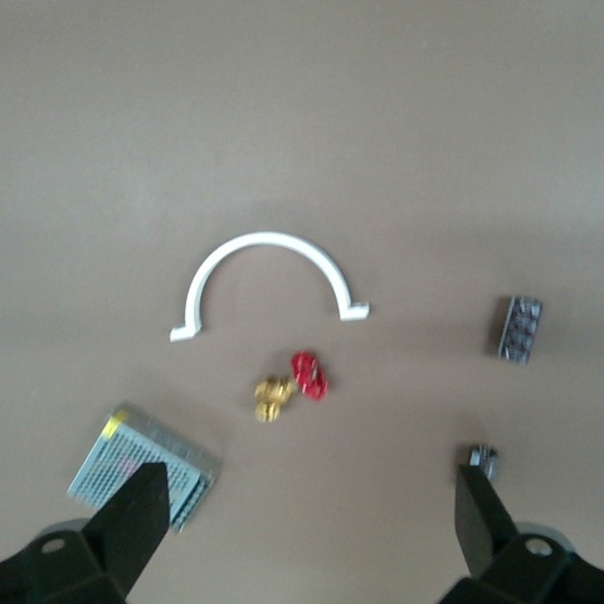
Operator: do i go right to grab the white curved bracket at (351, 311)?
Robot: yes
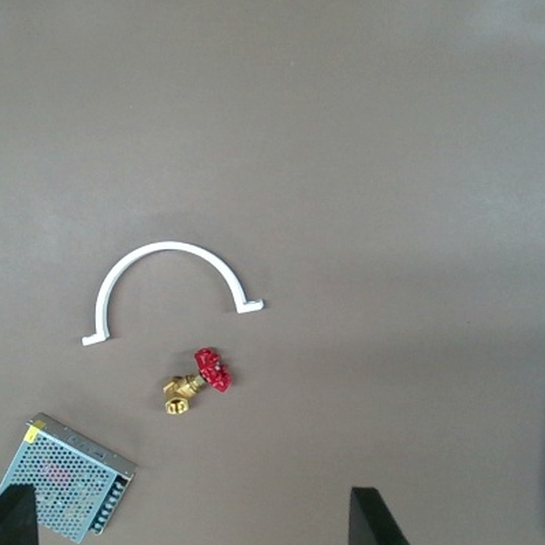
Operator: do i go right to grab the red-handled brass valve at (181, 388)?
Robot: no
